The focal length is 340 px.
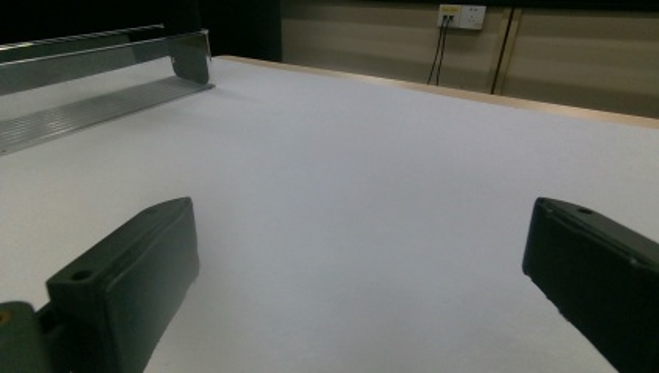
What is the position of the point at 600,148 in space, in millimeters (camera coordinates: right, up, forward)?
(235, 32, 289)

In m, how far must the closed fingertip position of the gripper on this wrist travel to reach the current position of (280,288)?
0.083

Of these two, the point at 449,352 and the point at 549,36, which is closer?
the point at 449,352

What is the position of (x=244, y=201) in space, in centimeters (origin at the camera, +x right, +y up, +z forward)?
(-5.9, -1.1, 23.8)

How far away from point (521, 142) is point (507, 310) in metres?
0.198

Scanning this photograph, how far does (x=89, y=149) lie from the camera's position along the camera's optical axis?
0.309m

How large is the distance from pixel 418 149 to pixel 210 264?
19.6 cm

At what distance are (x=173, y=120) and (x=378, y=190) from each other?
0.820ft

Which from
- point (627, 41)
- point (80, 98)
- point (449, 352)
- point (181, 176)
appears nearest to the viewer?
point (449, 352)

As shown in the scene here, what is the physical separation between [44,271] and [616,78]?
5.400 ft

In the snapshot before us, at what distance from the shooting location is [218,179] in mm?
263

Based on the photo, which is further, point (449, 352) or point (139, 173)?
point (139, 173)

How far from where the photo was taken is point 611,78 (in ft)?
4.024

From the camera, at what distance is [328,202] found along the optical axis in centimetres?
23.3

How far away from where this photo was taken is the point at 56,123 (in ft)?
1.080

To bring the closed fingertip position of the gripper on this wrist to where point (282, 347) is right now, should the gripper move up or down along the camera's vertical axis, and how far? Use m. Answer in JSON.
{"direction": "down", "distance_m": 0.063}

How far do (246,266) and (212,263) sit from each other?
2.0cm

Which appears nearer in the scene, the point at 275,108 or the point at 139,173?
the point at 139,173

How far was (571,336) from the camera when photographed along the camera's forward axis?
5.69 inches

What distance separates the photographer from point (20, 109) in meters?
0.304

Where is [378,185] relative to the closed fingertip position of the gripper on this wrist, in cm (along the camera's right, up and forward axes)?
(2.8, 0.7, 13.8)

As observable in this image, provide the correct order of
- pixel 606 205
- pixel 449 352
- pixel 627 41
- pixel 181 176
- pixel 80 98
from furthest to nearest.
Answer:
pixel 627 41 → pixel 80 98 → pixel 181 176 → pixel 606 205 → pixel 449 352

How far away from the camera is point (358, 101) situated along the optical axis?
0.405 meters

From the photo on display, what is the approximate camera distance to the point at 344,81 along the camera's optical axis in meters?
0.472

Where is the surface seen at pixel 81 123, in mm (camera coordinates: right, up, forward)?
(-255, 64, 346)

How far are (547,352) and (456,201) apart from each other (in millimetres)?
109

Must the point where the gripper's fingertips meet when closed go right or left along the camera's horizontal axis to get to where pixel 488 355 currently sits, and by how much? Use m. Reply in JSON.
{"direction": "right", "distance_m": 0.058}
